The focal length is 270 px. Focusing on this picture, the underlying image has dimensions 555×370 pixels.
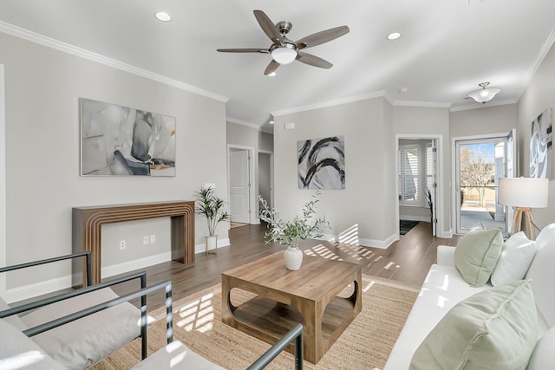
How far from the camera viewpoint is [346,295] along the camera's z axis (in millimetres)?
2715

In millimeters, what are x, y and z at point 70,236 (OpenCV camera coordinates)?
(-2323, 584, 3066)

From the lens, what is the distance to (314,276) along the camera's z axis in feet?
6.81

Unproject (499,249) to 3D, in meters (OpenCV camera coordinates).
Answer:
(1.55, 0.45, 1.90)

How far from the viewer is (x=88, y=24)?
2.68 m

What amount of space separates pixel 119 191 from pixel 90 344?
258 cm

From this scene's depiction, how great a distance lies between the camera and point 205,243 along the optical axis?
450 centimetres

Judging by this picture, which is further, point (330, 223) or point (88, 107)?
point (330, 223)

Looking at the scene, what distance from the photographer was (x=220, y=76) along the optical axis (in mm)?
3969

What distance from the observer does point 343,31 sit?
2.38 metres

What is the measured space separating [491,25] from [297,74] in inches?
86.7

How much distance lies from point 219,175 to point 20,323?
139 inches

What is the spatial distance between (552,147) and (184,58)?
423cm

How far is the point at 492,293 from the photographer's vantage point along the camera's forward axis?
94cm

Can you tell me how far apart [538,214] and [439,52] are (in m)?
2.34

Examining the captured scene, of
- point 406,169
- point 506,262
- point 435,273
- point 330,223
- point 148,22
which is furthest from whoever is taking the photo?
point 406,169

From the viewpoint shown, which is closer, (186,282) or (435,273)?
(435,273)

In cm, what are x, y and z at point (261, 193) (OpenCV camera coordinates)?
(-49, 26, 830)

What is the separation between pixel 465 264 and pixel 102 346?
2.33 m

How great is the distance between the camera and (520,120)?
475 centimetres

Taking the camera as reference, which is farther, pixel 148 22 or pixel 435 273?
pixel 148 22

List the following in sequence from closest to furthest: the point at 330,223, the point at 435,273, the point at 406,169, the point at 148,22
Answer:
the point at 435,273, the point at 148,22, the point at 330,223, the point at 406,169

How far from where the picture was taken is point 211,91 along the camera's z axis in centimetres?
453
